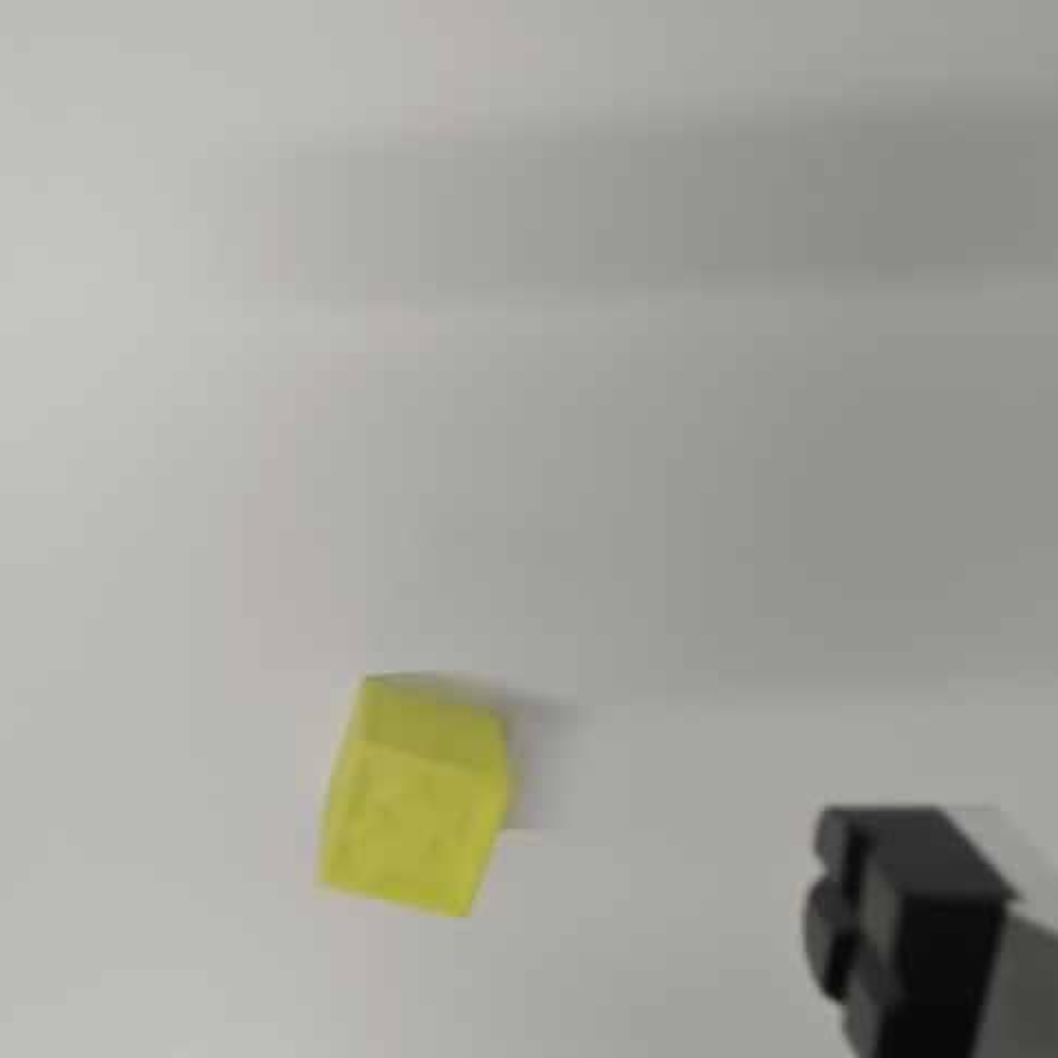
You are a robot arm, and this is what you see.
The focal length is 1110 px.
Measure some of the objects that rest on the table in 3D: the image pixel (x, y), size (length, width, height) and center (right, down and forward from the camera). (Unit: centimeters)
- yellow cube: [419, 794], [5.7, 5.6, 5.5], [-4.2, 9.2, 39.7] cm

